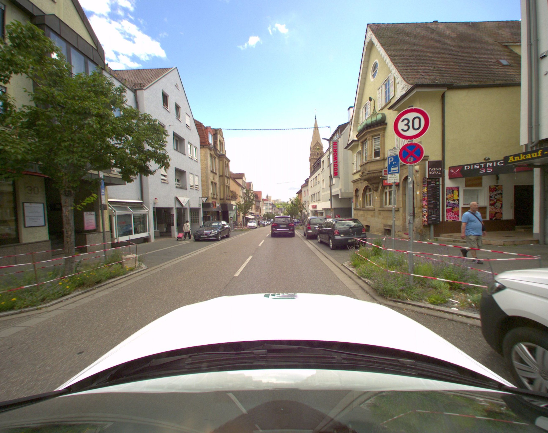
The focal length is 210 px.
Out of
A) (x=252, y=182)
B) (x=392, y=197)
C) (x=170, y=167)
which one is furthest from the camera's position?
(x=252, y=182)

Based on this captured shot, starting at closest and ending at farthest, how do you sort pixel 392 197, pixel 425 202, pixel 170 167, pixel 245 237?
pixel 170 167, pixel 425 202, pixel 392 197, pixel 245 237

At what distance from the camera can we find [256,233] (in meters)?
21.9

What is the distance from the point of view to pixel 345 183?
868 inches

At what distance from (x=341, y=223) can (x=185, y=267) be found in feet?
22.2

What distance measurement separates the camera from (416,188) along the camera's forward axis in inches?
408

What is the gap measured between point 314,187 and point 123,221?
30.4 m

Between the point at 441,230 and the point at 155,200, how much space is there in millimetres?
17308

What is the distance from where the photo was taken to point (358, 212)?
1804cm

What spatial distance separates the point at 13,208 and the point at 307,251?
11.2 m

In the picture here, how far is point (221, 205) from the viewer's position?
30.2m

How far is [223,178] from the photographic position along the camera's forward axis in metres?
30.2

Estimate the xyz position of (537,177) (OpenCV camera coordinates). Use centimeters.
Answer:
(992, -144, 783)

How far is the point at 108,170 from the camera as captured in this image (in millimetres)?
5955

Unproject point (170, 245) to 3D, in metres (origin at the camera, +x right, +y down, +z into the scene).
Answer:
(-6.42, 1.80, 12.23)

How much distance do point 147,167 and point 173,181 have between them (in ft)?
36.4

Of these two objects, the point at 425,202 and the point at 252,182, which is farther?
the point at 252,182

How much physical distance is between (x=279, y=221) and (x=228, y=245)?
498 cm

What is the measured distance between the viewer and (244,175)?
169 feet

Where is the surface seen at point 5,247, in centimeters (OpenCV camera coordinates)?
(-892, 105, 670)

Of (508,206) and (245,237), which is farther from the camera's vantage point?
(245,237)

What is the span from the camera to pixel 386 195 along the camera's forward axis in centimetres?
1412

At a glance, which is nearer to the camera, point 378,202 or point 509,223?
point 509,223
